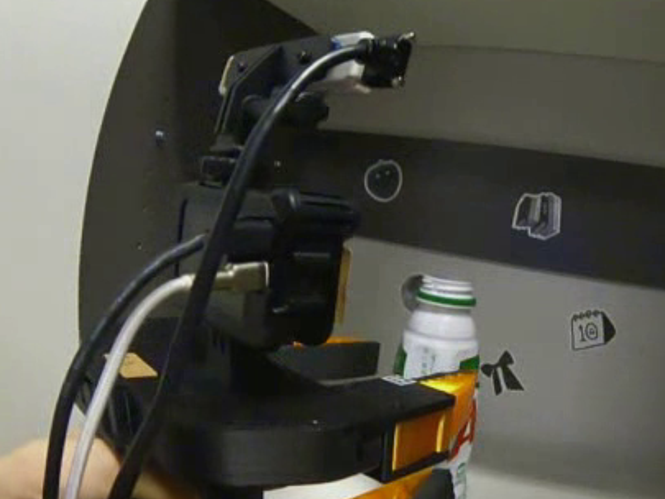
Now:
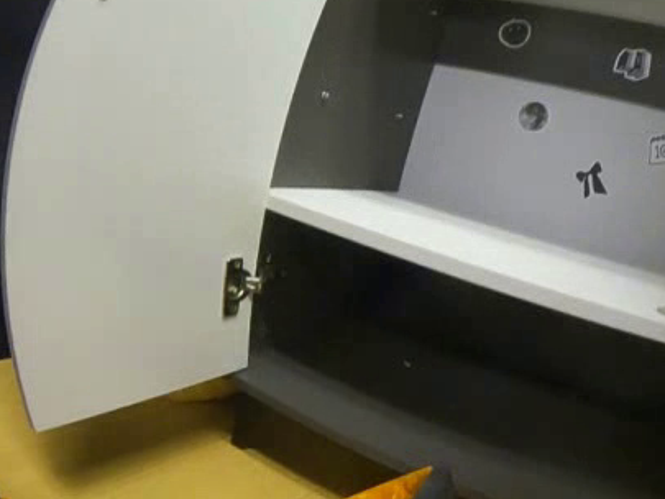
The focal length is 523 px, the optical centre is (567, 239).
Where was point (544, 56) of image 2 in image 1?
[423, 211]
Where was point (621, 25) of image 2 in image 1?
[519, 156]
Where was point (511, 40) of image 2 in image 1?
[379, 190]
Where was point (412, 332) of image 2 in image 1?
out of view
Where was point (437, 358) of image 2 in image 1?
out of view
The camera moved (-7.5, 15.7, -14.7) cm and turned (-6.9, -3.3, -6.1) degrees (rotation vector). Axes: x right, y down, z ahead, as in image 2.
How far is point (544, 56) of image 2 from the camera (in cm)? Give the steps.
Match in image 1: (423, 211)
Lens distortion: too large to triangulate
Depth ~ 62.0 cm
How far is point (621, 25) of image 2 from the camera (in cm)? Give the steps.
Match in image 1: (519, 156)
Lens distortion: too large to triangulate
Depth ~ 59.5 cm
